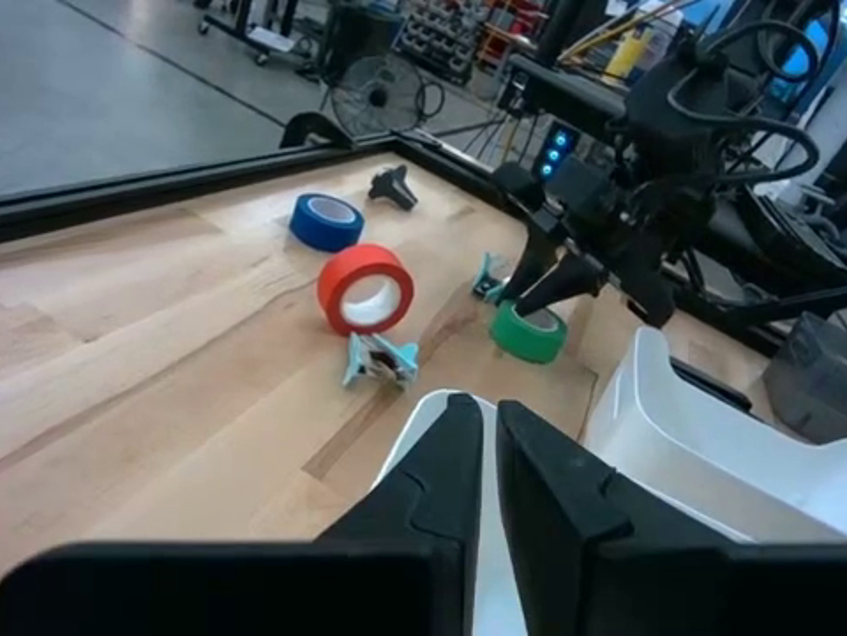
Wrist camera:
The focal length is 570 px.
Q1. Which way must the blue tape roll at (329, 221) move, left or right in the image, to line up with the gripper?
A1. right

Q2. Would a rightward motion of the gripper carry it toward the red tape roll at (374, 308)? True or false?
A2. false

